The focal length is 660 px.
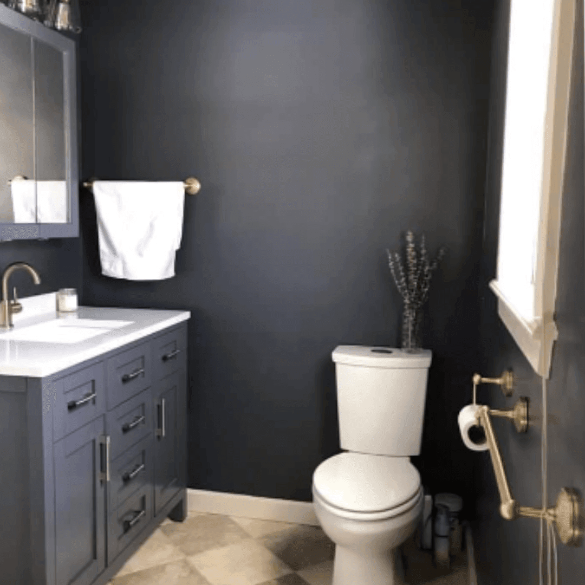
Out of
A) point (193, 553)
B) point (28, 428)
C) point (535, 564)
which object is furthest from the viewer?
point (193, 553)

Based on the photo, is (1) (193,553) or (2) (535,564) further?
(1) (193,553)

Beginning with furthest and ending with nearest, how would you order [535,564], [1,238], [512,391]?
[1,238]
[512,391]
[535,564]

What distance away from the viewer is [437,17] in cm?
247

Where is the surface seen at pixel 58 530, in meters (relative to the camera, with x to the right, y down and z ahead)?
(-0.65, 0.66, 1.82)

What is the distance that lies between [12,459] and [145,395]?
630mm

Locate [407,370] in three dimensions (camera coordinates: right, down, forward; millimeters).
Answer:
(417, 283, 2393)

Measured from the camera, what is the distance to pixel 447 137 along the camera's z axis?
98.7 inches

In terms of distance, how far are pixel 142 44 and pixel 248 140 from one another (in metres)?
0.61

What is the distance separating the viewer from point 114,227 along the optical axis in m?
2.68

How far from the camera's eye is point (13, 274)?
242 centimetres

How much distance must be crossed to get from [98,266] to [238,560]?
1364 mm

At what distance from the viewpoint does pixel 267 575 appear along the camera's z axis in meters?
2.35

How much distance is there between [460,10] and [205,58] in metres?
1.01

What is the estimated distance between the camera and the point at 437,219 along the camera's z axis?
255cm

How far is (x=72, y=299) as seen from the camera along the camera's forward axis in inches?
100

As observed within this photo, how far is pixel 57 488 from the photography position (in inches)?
70.8

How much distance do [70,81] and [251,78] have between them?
70 centimetres

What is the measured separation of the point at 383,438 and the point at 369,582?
0.52 meters

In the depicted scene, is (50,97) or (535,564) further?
(50,97)

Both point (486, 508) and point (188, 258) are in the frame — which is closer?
point (486, 508)

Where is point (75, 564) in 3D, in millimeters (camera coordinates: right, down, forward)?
(-633, 793, 1920)

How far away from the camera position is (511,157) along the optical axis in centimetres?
182
